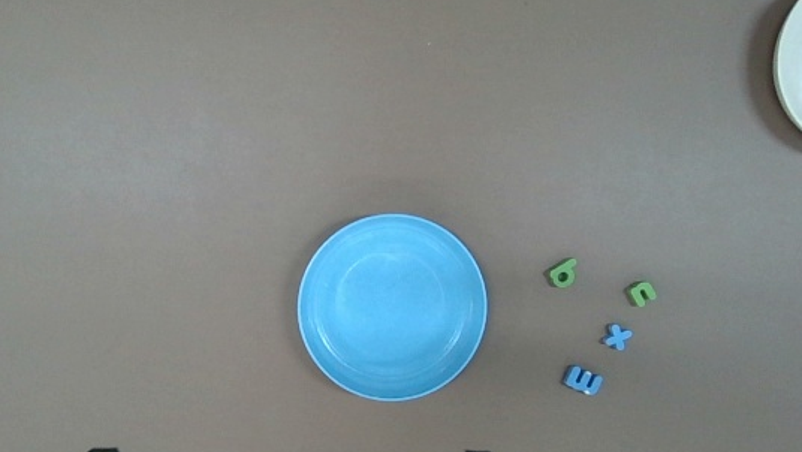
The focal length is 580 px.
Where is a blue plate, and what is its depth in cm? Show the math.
Pixel: (391, 304)
Edges: (298, 307), (487, 307)
Size in pixels = 487 − 298 = 189 px
Actual size ≈ 20.0 cm
Depth = focal length × actual size / size in pixels = 580 × 20.0 / 189 = 61.4 cm
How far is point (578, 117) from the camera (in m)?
0.623
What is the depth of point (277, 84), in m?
0.616
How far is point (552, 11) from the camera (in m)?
0.613
